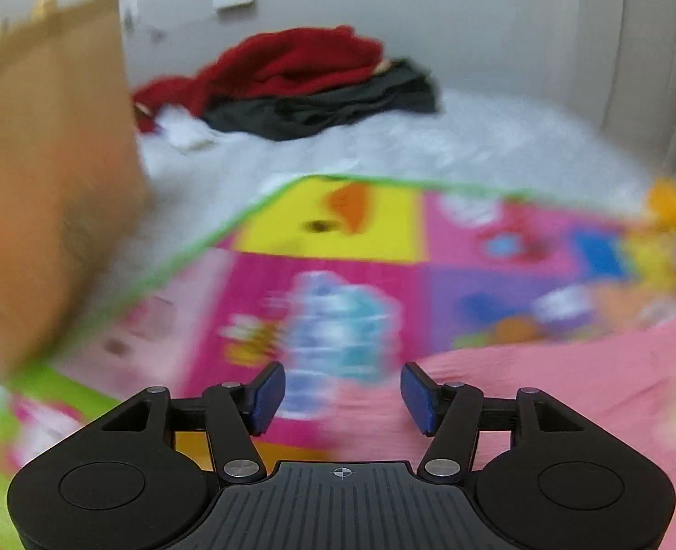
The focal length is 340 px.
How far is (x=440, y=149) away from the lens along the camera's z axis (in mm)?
538

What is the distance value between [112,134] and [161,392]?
0.365 m

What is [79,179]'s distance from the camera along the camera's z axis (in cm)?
26.3

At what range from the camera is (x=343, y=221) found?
374 millimetres

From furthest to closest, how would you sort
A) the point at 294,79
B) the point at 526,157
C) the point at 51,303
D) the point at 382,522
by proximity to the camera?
the point at 294,79 > the point at 526,157 > the point at 51,303 > the point at 382,522

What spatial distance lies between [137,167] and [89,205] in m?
0.120

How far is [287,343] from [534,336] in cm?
21.9

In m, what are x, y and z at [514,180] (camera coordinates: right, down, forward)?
(0.274, -0.151, 0.467)

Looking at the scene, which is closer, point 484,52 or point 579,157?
point 579,157

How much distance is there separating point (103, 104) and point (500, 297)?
1.531ft

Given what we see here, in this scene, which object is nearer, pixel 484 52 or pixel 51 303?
pixel 51 303

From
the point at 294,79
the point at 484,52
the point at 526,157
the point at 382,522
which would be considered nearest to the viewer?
the point at 382,522

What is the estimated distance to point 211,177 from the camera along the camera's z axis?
494 mm

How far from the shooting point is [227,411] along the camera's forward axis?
0.274ft

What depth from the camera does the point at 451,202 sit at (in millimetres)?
398

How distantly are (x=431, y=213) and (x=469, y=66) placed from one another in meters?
0.819

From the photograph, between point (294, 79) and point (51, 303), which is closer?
point (51, 303)

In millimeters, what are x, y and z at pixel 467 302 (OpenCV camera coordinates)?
(121, 25, 301)

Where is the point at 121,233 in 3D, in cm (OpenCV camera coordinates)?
(-27.5, -5.5, 36.9)

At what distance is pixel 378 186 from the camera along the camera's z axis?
0.415m

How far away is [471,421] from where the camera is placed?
0.251 ft

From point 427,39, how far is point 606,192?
2.313 ft

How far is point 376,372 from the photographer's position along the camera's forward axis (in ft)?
0.832
